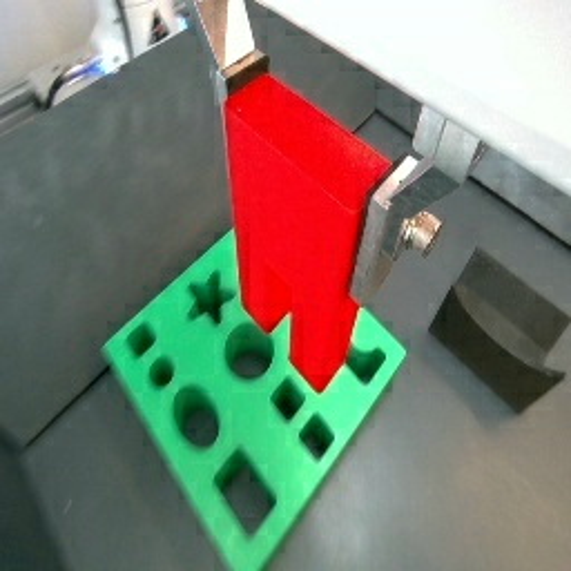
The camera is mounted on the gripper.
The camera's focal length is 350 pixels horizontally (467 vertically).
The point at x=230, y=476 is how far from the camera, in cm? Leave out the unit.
35.1
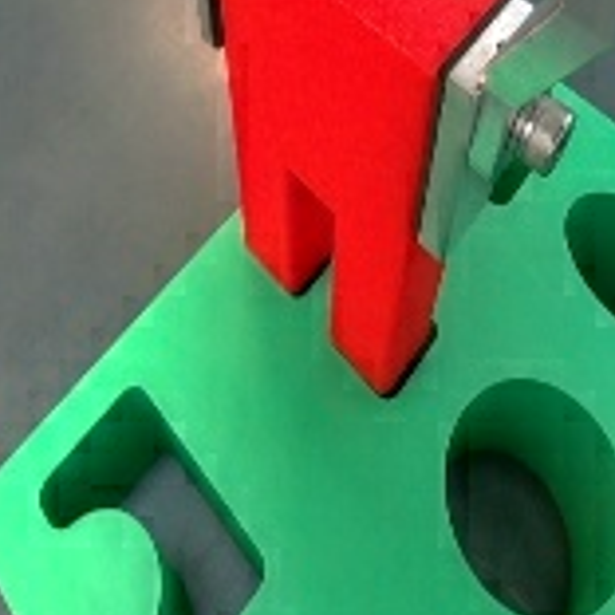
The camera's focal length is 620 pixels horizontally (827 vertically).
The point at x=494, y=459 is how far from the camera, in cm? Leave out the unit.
23.4
